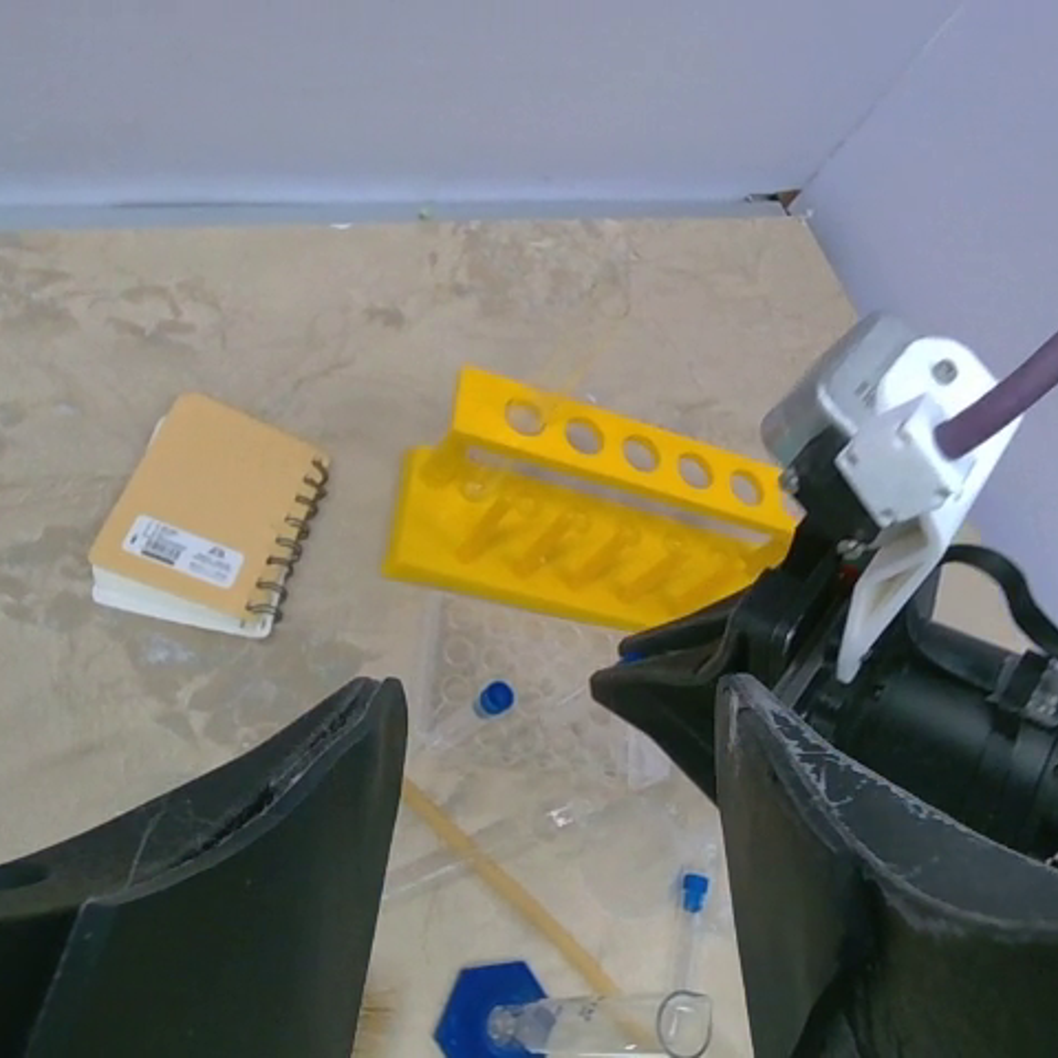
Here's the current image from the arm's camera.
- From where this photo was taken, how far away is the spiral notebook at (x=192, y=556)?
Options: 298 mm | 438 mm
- 438 mm
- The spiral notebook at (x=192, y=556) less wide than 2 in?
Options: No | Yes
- No
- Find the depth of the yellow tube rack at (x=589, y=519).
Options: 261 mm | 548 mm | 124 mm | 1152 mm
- 548 mm
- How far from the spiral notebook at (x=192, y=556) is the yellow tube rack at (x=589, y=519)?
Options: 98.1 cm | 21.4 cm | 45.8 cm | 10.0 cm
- 21.4 cm
